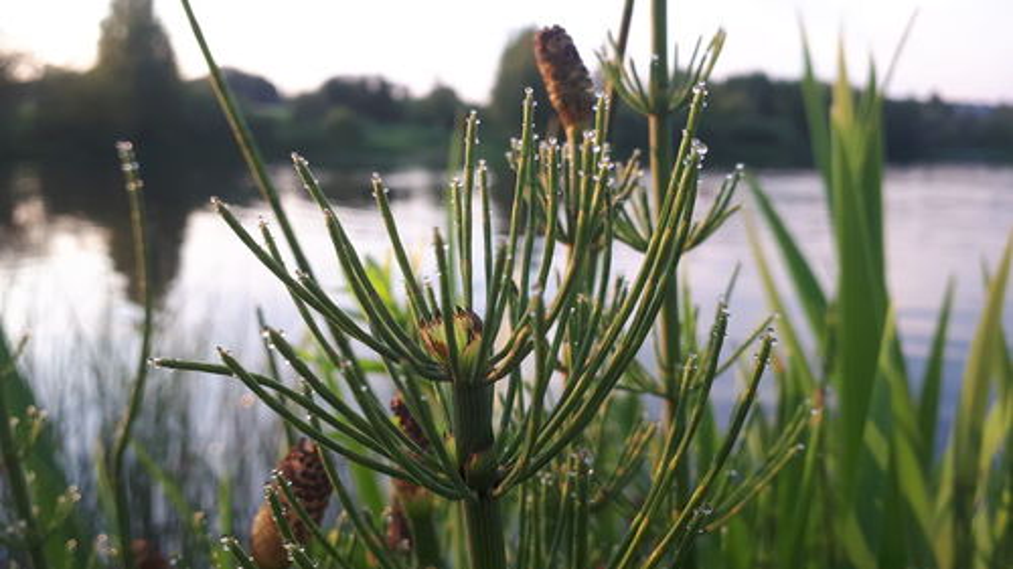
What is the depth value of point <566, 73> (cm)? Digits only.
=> 29.6
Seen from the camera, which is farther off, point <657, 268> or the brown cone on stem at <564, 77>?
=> brown cone on stem at <564, 77>
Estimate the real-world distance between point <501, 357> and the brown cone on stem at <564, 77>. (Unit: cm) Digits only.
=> 8.9
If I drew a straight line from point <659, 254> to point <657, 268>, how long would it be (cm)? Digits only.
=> 0.2
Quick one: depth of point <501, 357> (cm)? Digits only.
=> 22.5
